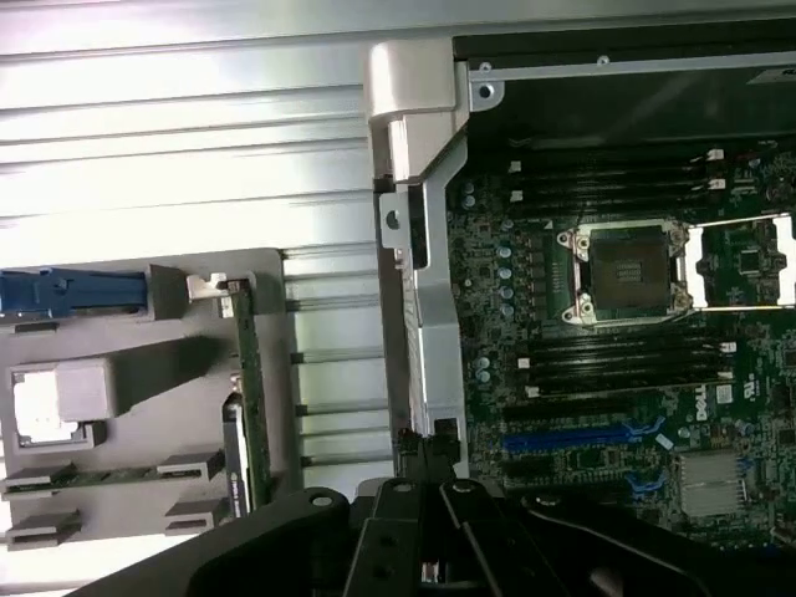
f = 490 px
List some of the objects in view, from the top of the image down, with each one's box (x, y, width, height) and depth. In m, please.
- open computer chassis: [366, 20, 430, 531]; 0.354 m
- green motherboard: [447, 139, 349, 411]; 0.357 m
- gray foam tray: [0, 249, 301, 292]; 0.370 m
- blue plastic part: [0, 269, 148, 49]; 0.227 m
- blue plastic part: [502, 417, 163, 37]; 0.357 m
- blue plastic part: [626, 471, 41, 24]; 0.360 m

